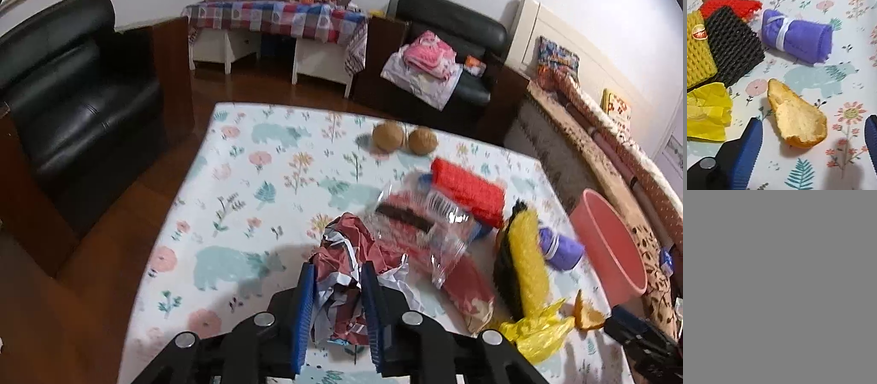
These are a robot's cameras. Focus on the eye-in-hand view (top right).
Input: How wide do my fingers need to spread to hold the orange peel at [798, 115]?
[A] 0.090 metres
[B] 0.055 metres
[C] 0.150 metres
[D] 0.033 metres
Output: D
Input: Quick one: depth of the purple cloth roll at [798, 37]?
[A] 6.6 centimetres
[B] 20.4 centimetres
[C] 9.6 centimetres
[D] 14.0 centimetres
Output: B
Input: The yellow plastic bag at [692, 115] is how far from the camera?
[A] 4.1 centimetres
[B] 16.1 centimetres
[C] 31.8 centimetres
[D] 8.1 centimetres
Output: B
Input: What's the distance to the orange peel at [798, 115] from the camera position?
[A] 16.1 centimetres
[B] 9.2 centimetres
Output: A
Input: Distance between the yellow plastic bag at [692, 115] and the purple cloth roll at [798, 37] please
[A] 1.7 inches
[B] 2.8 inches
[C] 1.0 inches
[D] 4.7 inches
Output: D
